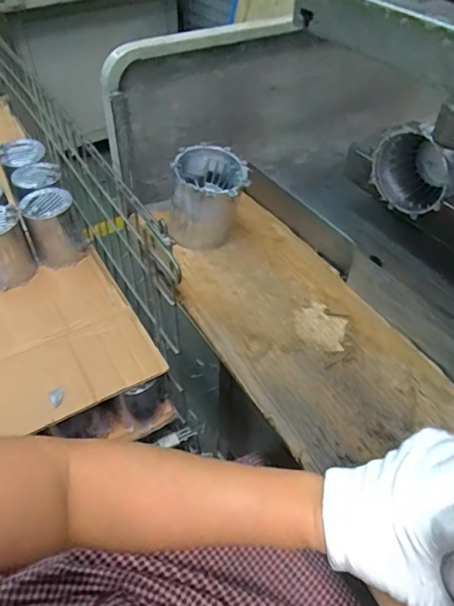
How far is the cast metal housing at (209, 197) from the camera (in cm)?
62.8
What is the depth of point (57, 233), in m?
0.792
